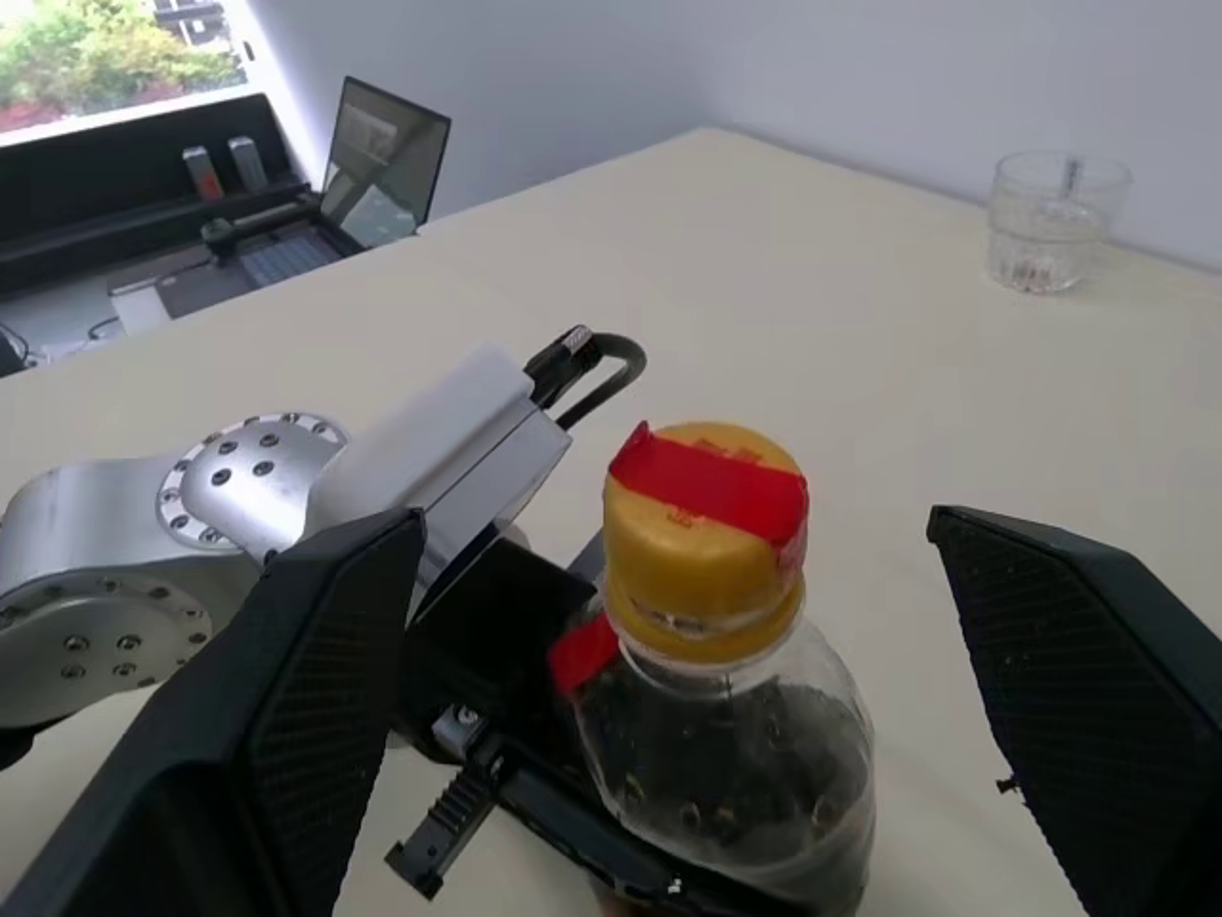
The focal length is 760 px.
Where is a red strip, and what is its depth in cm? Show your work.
Location: (760, 501)
Endpoints: (625, 445), (805, 519)
Size in the image = √((805 - 625)² + (519 - 445)²) = 195 px
Physical size ≈ 2.8 cm
Distance = focal length · physical size / size in the image = 760 · 2.8 / 195 = 10.9 cm
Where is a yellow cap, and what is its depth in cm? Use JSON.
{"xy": [701, 591], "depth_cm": 9.8}
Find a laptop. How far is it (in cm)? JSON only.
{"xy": [388, 144], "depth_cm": 100.5}
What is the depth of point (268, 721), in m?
0.060
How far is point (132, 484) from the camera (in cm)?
22.0
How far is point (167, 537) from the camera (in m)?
0.208
